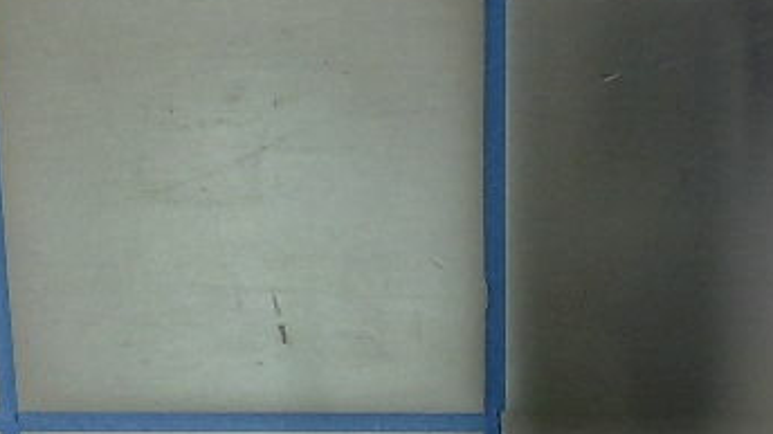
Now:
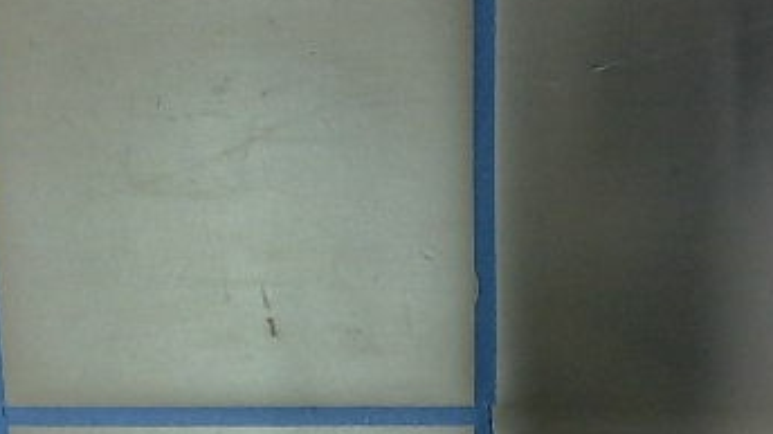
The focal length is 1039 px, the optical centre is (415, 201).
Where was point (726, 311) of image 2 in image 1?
[735, 318]
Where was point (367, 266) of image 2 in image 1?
[378, 273]
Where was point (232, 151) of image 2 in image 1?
[245, 159]
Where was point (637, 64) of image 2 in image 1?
[646, 73]
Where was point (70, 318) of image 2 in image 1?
[83, 324]
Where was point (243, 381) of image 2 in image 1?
[255, 387]
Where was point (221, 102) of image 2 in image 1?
[234, 110]
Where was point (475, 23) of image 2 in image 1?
[486, 33]
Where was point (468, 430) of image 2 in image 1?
out of view
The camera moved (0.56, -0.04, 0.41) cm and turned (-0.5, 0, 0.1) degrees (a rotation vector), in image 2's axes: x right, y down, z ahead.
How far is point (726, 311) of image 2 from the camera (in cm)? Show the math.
Match in image 1: (735, 318)
Lens distortion: small
Corrected for the turn = (735, 318) rotated by (0.5, 0, -0.1) degrees = (735, 308)
Disparity in x = 735 - 726 = 9 px, too small to triangulate
Estimated depth ≈ 48.8 cm
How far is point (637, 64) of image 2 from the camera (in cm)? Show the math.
Match in image 1: (646, 73)
Lens distortion: small
Corrected for the turn = (646, 73) rotated by (0.5, 0, -0.1) degrees = (646, 63)
Disparity in x = 646 - 637 = 9 px, too small to triangulate
Estimated depth ≈ 47.1 cm
